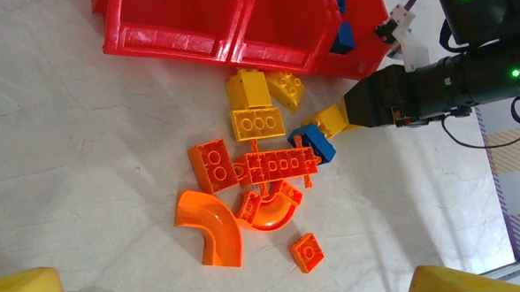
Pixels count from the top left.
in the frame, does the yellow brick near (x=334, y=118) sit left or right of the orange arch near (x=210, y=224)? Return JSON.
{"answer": "right"}
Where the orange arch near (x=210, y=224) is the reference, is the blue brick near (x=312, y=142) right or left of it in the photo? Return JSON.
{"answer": "right"}
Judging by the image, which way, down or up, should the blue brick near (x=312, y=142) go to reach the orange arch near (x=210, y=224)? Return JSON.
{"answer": "down"}
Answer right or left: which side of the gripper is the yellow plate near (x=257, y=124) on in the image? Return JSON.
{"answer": "right"}
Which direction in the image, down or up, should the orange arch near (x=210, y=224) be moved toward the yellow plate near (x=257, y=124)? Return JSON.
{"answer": "up"}
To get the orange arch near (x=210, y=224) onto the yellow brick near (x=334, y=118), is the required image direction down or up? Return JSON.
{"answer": "up"}
